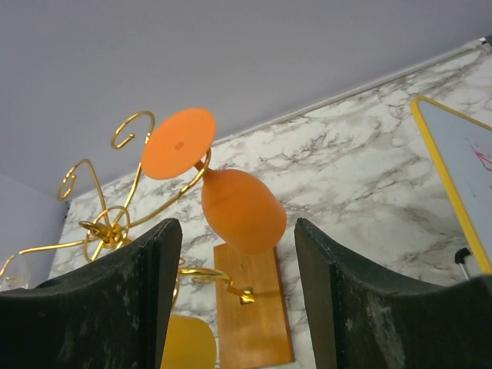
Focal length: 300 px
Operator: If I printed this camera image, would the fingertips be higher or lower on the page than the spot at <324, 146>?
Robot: Lower
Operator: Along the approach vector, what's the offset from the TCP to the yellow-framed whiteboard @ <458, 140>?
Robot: 13.3 centimetres
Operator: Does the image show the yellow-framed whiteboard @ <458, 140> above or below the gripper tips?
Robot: Above
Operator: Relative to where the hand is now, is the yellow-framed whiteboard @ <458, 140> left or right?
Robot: Right
